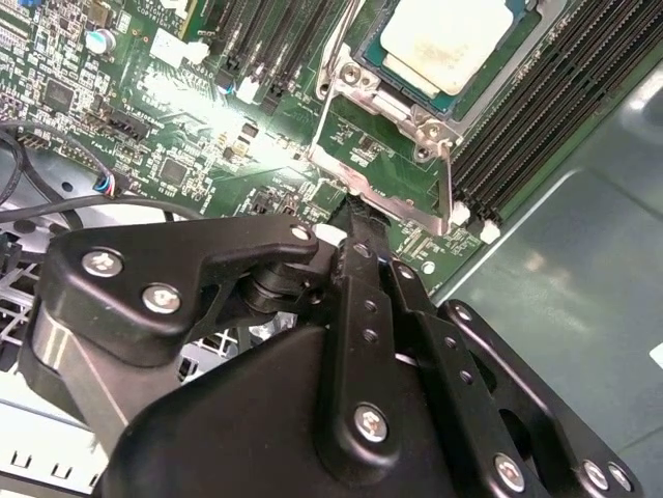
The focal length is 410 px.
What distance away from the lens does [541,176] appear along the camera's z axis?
8.12 inches

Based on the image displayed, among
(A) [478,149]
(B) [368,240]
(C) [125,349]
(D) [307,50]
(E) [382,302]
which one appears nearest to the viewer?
(C) [125,349]

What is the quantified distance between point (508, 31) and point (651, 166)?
0.261ft

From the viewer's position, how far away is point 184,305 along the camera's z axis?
0.071 m

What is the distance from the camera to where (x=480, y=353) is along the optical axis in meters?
0.107

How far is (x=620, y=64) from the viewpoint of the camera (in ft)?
0.584

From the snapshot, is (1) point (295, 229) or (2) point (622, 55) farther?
(2) point (622, 55)

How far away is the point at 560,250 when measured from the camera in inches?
7.24

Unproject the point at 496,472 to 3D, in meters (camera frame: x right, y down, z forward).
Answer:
(0.026, 0.035, 0.064)

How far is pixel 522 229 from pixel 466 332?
123mm

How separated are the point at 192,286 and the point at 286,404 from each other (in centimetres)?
2.7

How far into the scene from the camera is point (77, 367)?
6.6cm

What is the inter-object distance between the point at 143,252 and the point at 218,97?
130 mm

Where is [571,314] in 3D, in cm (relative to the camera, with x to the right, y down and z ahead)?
(9.7, 2.7, 16.4)

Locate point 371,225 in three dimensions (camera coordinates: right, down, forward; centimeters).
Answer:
(1.6, -0.8, 15.4)

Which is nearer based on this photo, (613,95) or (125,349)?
(125,349)

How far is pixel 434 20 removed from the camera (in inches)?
6.41

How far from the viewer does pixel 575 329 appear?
0.524ft

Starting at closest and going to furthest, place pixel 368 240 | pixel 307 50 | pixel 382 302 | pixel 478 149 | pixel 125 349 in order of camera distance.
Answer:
pixel 125 349
pixel 382 302
pixel 368 240
pixel 307 50
pixel 478 149

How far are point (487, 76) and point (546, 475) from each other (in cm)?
15.8

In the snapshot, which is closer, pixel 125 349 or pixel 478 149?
pixel 125 349

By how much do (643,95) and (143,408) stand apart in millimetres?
227

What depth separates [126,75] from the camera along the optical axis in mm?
181
